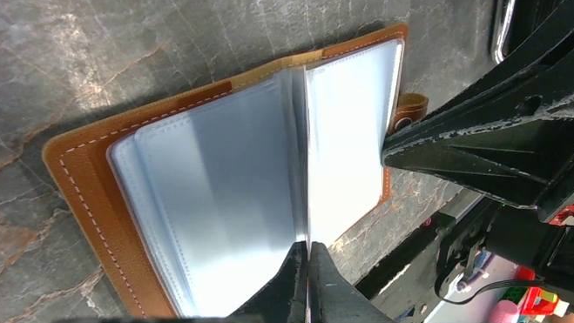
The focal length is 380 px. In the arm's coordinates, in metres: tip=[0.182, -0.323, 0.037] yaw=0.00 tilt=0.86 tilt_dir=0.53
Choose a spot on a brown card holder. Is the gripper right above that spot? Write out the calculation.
Brown card holder: pixel (78, 186)
Going straight down, the gripper lands at: (264, 226)
Error right in the image ≈ -0.066 m
Error up in the image ≈ 0.041 m
Image right, in the arm's axes = (cos(yaw), sin(yaw)) = (cos(0.00), sin(0.00)) = (1.000, 0.000)
Image up, in the arm's axes = (-sin(yaw), cos(yaw)) = (0.000, 1.000)
Move = error right × image right + error up × image up = -0.066 × (1.000, 0.000) + 0.041 × (0.000, 1.000) = (-0.066, 0.041) m
New position = tip + move = (0.182, -0.323) + (-0.066, 0.041) = (0.116, -0.282) m
Length of the move = √((-0.066)² + 0.041²) = 0.078 m
Lined up (within 0.02 m)? 0.078 ≥ 0.02, so no
